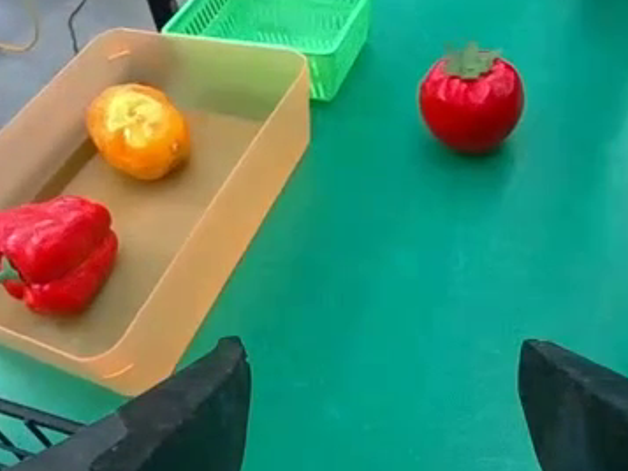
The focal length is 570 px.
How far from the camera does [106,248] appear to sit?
0.377 metres

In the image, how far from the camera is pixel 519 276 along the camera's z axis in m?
0.340

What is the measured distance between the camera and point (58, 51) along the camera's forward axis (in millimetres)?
2254

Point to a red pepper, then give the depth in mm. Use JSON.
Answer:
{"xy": [50, 253], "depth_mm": 338}

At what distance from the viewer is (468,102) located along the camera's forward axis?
36.8 centimetres

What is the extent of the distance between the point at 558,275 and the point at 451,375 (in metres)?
0.093

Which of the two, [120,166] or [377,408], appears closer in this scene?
[377,408]

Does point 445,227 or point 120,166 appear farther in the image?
point 120,166

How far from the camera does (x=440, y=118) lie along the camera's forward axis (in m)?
0.380

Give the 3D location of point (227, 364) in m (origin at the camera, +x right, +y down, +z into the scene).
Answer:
(-0.014, 0.021, 0.092)

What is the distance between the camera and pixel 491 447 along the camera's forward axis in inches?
11.06

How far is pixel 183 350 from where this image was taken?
343 mm

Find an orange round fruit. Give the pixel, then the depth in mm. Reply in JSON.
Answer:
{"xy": [139, 129], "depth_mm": 404}

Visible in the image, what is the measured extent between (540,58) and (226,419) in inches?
18.00

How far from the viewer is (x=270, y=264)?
1.236 feet

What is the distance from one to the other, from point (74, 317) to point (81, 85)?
19.1 cm

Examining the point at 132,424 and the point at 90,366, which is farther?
the point at 90,366

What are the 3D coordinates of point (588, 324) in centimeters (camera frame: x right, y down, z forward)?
(15.5, 5.0, 31.4)

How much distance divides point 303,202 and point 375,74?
148mm
